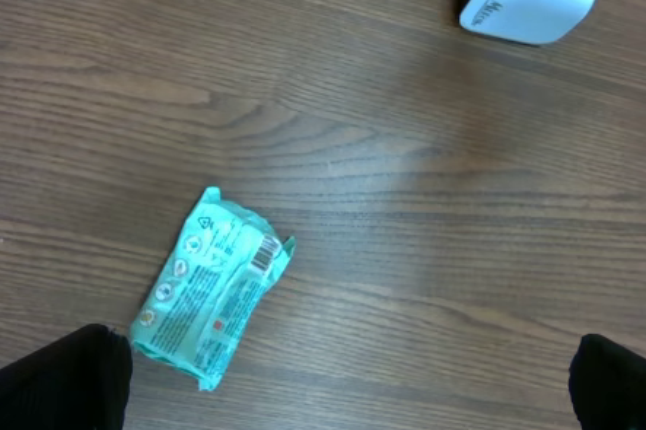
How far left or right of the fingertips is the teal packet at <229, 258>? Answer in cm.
Left: 8.2 cm
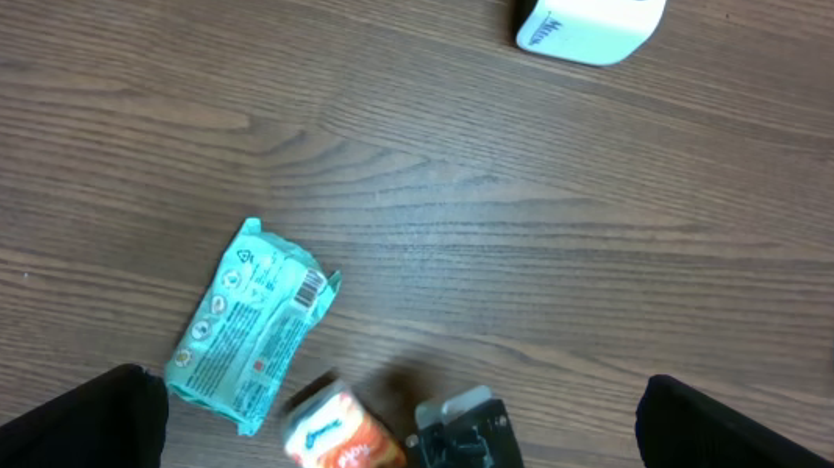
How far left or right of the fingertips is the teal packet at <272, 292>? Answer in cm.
Left: 8.1 cm
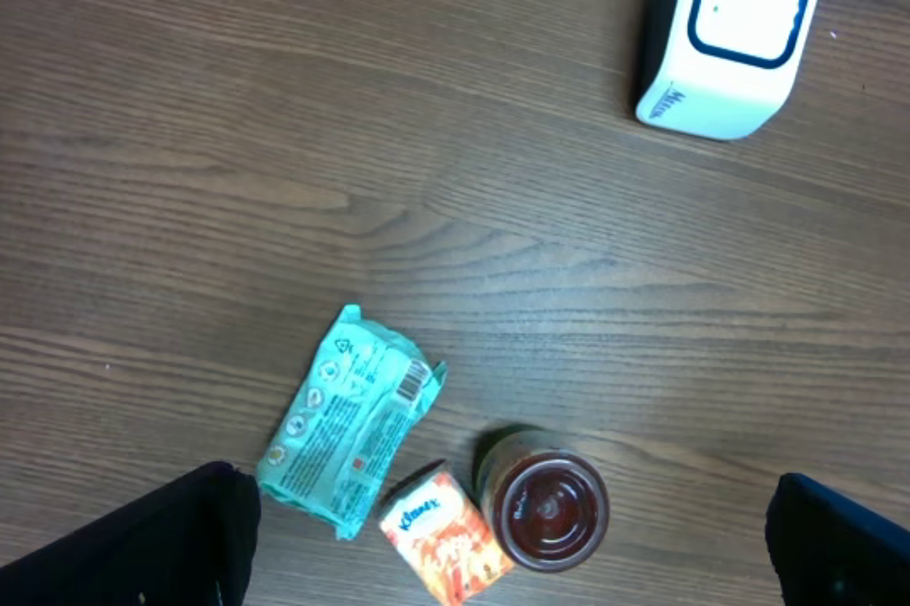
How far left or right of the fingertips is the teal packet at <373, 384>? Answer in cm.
Left: 8.2 cm
